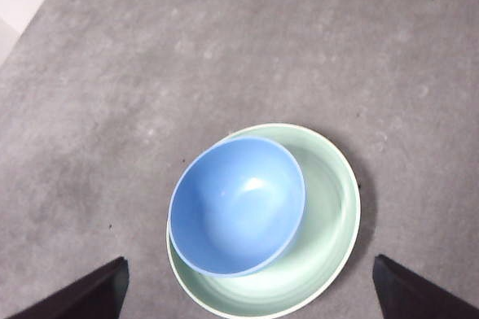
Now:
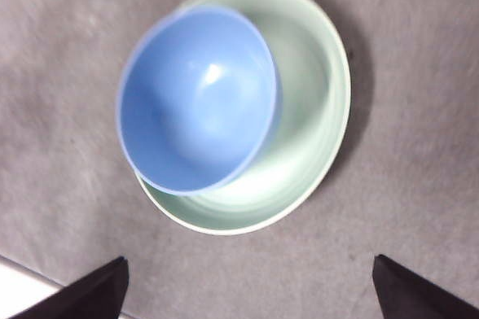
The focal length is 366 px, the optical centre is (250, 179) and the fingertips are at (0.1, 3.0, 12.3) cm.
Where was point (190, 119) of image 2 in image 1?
[225, 217]
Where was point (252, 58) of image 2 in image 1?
[286, 178]
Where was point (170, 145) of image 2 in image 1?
[206, 235]
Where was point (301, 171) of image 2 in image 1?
[314, 273]
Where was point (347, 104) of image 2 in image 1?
[357, 220]
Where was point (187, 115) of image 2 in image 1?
[224, 214]
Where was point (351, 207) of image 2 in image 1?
[356, 310]
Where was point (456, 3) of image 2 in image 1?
[440, 158]
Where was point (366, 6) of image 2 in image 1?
[372, 153]
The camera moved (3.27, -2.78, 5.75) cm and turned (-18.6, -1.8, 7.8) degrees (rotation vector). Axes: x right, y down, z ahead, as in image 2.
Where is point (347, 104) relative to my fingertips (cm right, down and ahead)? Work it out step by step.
In image 1: (357, 220)
Lens distortion: small
Corrected for the turn = (357, 220) rotated by (18.6, 1.8, -7.8) degrees = (369, 84)
Parallax in x = 369 − 347 = 22 px
Pixels from centre = 369 − 250 = 119 px
Depth = (focal length × move right − pixels from centre × move ahead) ÷ parallax = (366 × 3.27 − 119 × 5.75) ÷ 22 = (1196.82 − 684.25) ÷ 22 = 512.57 ÷ 22 = 23.3 cm
Right of the camera = (x − centre x) × depth ÷ focal length = (347 − 250) × 23.3 ÷ 366 = 6.2 cm
Down from the camera = (y − centre y) × depth ÷ focal length = (104 − 179) × 23.3 ÷ 366 = -4.8 cm
Offset = (right, down, depth) − fingertips = (6.2, -4.8, 23.3) − (0.1, 3.0, 12.3) = (6.1, -7.8, 11.0) cm
If I closed now, would that point be between the fingertips? no
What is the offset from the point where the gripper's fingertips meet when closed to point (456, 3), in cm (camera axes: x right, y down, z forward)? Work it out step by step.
In image 1: (440, 158)
Lens distortion: small
Corrected for the turn = (440, 158) rotated by (18.6, 1.8, -7.8) degrees = (459, 0)
Parallax in x = 459 − 456 = 3 px, too small to triangulate
Estimated depth ≈ 24.4 cm
Right of the camera = (x − centre x) × depth ÷ focal length = (456 − 250) × 24.4 ÷ 366 = 13.7 cm
Down from the camera = (y − centre y) × depth ÷ focal length = (3 − 179) × 24.4 ÷ 366 = -11.7 cm
Offset = (right, down, depth) − fingertips = (13.7, -11.7, 24.4) − (0.1, 3.0, 12.3) = (13.6, -14.7, 12.1) cm
If I closed now, would that point be between the fingertips? no
